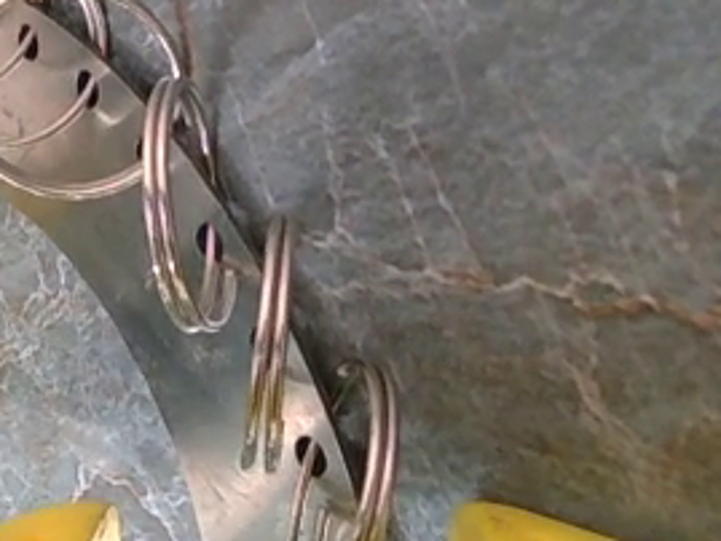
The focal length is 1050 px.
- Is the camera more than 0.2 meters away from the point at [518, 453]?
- Nope
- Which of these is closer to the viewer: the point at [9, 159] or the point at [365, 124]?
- The point at [365, 124], it seems.
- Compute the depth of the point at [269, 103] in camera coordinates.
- Approximately 0.095 meters.
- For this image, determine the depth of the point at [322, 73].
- It's 0.090 meters away.
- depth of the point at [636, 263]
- Maybe 0.076 meters.
